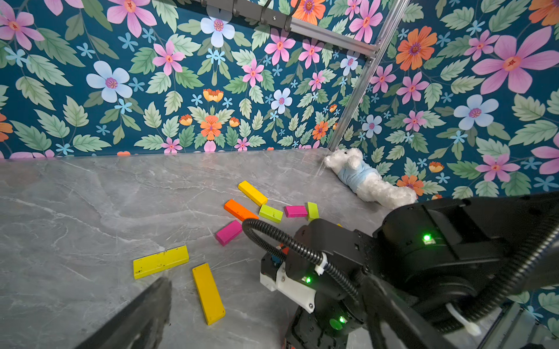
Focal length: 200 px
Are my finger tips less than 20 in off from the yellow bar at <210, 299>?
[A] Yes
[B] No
[A] Yes
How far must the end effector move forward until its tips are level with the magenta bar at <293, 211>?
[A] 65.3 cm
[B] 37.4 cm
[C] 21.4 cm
[B] 37.4 cm
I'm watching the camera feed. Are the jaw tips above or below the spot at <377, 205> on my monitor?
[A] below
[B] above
[A] below
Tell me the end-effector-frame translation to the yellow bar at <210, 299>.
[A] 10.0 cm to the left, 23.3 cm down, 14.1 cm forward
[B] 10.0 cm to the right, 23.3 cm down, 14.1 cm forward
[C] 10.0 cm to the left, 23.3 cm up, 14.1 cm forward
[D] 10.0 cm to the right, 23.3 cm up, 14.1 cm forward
[A] 10.0 cm to the left, 23.3 cm down, 14.1 cm forward
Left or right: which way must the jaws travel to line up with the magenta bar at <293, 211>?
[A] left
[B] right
[B] right
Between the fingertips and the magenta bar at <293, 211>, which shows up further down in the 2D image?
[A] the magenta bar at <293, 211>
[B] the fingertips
[B] the fingertips
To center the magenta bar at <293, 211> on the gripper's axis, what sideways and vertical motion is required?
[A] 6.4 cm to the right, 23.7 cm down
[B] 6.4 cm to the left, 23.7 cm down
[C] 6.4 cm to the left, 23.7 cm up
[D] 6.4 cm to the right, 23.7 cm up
[A] 6.4 cm to the right, 23.7 cm down
